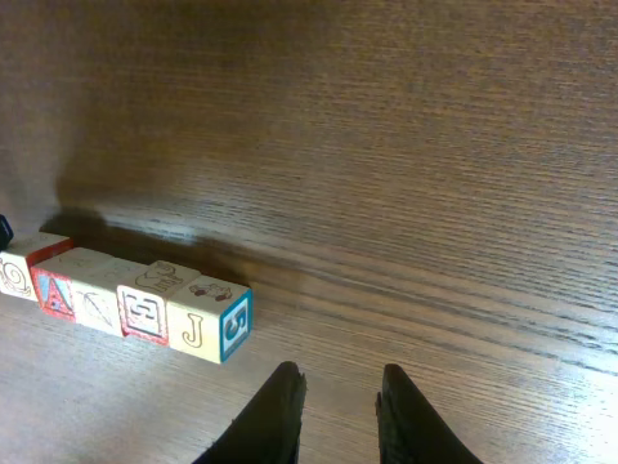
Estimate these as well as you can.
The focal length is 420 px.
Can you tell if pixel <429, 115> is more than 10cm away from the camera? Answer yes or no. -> Yes.
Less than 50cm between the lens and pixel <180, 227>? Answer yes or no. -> Yes.
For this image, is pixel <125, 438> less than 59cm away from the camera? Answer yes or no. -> Yes.
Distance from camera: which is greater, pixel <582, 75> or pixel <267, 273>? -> Pixel <267, 273>.
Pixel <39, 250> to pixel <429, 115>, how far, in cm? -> 22.3cm.
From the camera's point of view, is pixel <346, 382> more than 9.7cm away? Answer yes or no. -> Yes.
